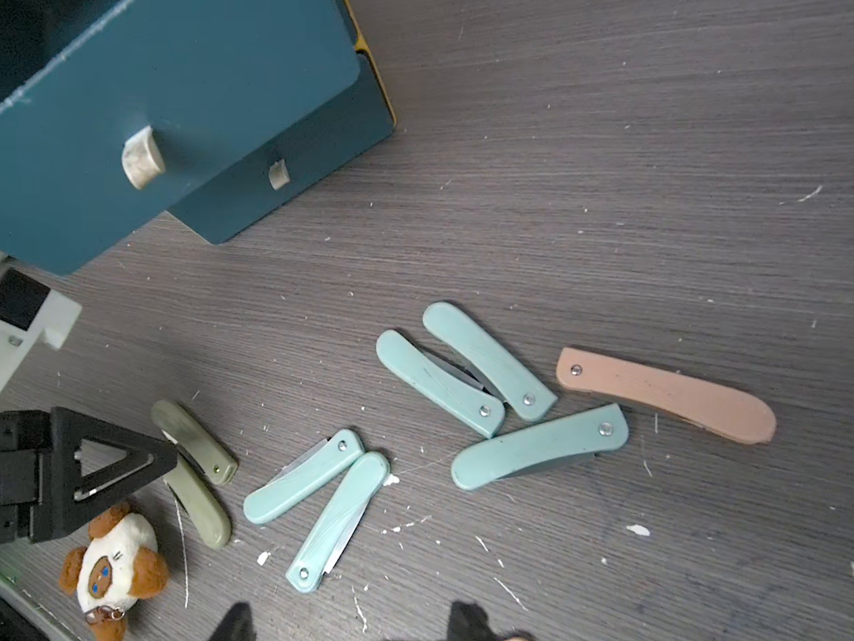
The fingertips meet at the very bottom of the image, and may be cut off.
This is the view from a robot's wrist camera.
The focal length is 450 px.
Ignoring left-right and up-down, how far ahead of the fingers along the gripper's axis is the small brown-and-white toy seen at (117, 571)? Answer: around 16.4cm
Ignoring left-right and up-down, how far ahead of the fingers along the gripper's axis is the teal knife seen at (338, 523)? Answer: around 15.8cm
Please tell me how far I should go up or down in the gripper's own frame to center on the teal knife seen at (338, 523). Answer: 12.9cm down
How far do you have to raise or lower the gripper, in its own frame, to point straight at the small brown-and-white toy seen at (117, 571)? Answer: 17.9cm down
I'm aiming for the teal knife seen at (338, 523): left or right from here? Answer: left
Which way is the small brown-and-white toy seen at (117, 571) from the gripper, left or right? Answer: left
